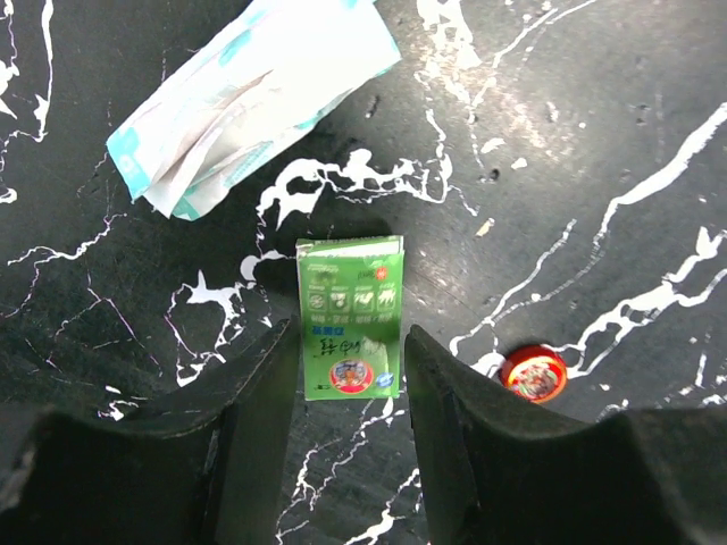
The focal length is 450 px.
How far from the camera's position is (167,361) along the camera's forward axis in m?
0.177

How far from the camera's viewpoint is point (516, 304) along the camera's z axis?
0.562 ft

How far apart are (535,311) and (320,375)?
87 millimetres

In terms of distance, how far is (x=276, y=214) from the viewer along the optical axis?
151 mm

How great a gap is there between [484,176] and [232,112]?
8.2 cm

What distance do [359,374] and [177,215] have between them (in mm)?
80

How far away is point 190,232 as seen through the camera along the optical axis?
0.153 meters

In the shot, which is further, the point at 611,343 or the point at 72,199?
the point at 611,343

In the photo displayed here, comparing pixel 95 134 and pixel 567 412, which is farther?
pixel 567 412

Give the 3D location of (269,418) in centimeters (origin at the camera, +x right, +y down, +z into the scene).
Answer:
(-2.0, 3.3, 10.3)

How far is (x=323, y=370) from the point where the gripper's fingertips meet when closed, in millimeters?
18

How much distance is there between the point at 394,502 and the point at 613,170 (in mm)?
178

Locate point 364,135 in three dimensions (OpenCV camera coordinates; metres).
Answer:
(0.003, -0.044, 0.141)

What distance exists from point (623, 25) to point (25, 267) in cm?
21.0

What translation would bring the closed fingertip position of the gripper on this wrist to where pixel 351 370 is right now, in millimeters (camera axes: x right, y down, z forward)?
(1, 14, 5)

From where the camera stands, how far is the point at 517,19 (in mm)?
128

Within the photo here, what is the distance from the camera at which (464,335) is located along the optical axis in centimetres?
17.7

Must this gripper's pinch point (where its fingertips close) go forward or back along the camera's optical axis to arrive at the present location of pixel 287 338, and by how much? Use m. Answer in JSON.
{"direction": "back", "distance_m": 0.022}

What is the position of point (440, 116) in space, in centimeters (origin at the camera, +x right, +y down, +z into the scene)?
(2.7, -5.0, 13.9)

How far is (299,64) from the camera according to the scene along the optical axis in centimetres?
11.8

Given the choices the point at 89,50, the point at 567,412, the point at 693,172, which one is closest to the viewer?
the point at 89,50

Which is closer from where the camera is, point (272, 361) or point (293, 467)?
point (272, 361)

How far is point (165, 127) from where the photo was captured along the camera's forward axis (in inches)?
4.82

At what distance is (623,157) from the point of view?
147 millimetres

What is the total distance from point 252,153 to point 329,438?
0.421 feet

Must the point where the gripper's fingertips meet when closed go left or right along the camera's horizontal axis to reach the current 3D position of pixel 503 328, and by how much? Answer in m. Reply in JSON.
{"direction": "right", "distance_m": 0.061}

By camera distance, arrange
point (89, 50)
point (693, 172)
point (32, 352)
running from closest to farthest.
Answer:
point (89, 50)
point (693, 172)
point (32, 352)
